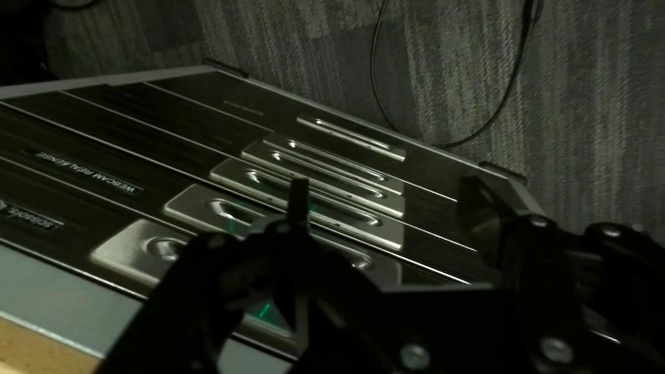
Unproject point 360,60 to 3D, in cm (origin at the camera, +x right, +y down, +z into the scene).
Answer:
(6.3, -31.2, 96.9)

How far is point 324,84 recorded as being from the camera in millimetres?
1009

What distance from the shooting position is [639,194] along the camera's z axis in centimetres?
94.3

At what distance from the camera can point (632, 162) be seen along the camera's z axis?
0.92 m

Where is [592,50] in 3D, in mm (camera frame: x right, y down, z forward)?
(587, -304, 870)

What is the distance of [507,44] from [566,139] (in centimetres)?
27.9

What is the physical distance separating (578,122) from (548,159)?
0.353 ft

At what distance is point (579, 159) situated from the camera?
0.95m

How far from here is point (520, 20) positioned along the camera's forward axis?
0.88 metres

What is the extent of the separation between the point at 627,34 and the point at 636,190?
1.230ft

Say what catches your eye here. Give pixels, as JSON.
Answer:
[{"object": "label", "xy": [31, 217]}]

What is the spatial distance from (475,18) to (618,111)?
40.5 centimetres

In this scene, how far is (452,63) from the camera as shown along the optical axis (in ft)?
3.06

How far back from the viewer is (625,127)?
90.5cm

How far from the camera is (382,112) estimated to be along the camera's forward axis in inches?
39.51
